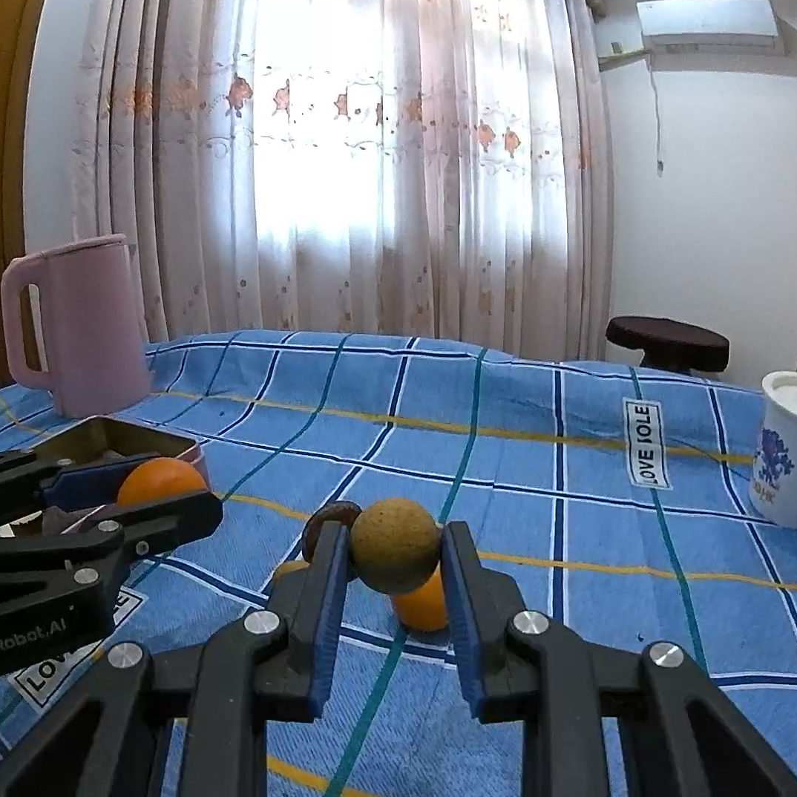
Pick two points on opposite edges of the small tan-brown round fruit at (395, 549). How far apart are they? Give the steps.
Actual span ≈ 2.6 cm
Edges: (395, 498), (395, 594)
Span in pixels = 594 - 498 = 96 px
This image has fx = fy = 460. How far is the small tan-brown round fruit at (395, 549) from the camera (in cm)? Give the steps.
Depth = focal length × actual span / span in pixels = 460 × 2.6 / 96 = 12.5 cm
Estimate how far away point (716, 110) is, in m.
1.466
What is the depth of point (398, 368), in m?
0.454
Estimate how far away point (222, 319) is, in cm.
115.8
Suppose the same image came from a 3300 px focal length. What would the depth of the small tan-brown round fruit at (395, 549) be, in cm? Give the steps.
Depth = focal length × actual span / span in pixels = 3300 × 2.6 / 96 = 89.4 cm
